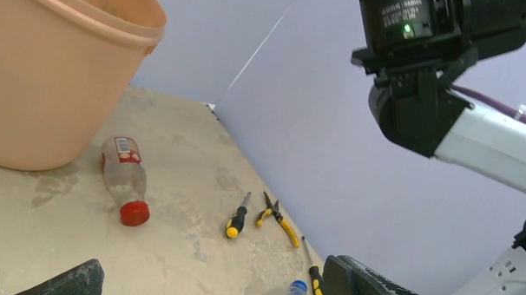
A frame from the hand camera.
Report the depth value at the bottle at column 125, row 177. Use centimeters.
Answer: Approximately 55.4 cm.
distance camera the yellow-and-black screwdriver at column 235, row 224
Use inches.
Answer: It's roughly 26.8 in from the lens.
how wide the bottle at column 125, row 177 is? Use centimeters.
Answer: It measures about 6.1 cm.
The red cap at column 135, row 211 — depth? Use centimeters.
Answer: About 52.8 cm.
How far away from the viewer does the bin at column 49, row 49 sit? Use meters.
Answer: About 0.368 m.
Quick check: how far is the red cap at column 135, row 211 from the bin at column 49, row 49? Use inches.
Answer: Looks like 9.2 in.
